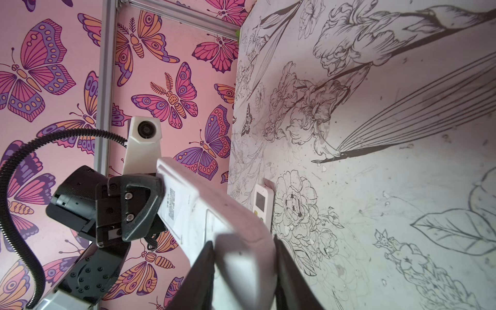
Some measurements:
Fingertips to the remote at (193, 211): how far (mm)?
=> 39 mm in a straight line.
